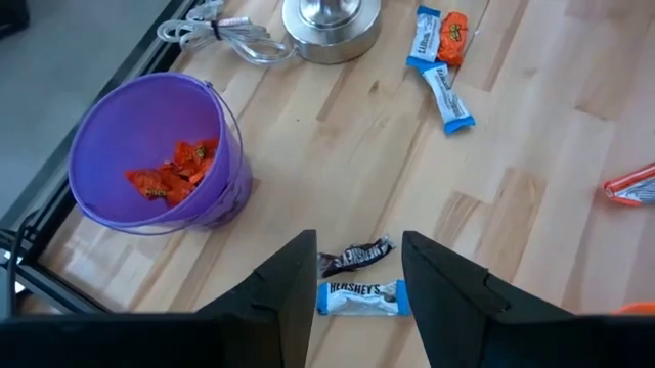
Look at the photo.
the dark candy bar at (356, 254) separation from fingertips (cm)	22.6
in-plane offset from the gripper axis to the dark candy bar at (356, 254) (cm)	right by 1.5 / down by 12.0
